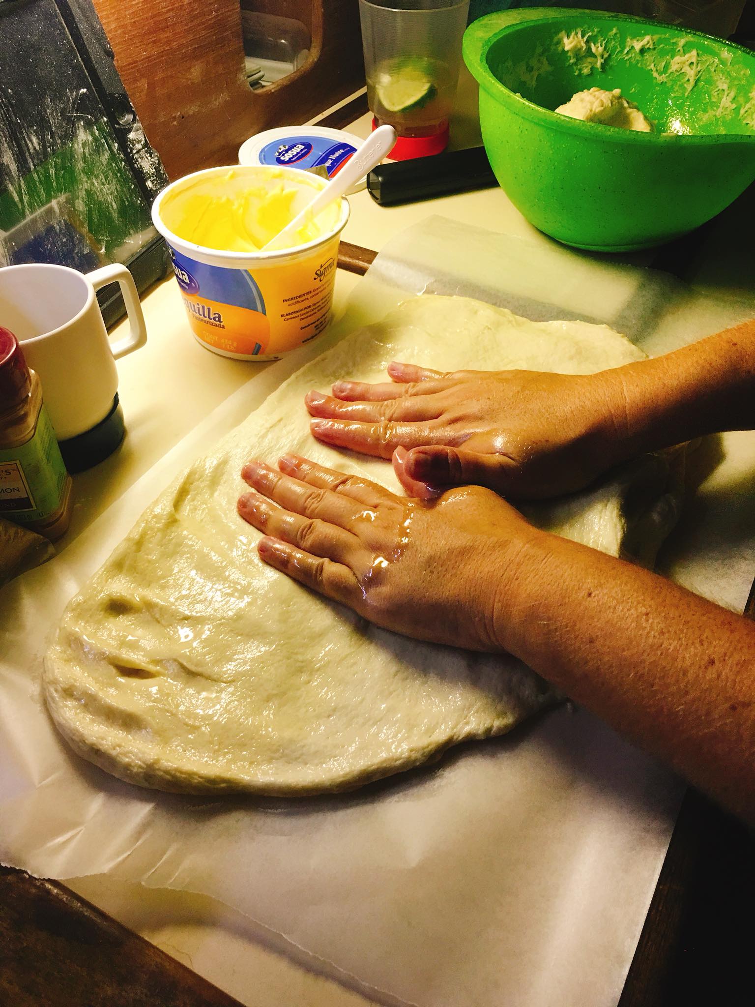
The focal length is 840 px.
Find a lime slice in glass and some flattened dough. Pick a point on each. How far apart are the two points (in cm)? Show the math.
Lime slice in glass: at (406, 91), depth ≈ 74.8 cm
Flattened dough: at (291, 648), depth ≈ 45.0 cm
Difference in the image plane ≈ 45.2 cm
Depth difference = 74.8 - 45.0 = 29.8 cm
Straight-line distance = √(difference in the image plane² + depth difference²) = √(45.2² + 29.8²) = 54.1 cm
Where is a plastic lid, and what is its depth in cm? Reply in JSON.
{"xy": [303, 150], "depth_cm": 71.3}
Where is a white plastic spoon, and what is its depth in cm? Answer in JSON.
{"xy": [339, 182], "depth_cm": 55.5}
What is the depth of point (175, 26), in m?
0.618
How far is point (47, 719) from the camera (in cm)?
43.4
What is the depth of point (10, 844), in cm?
40.1
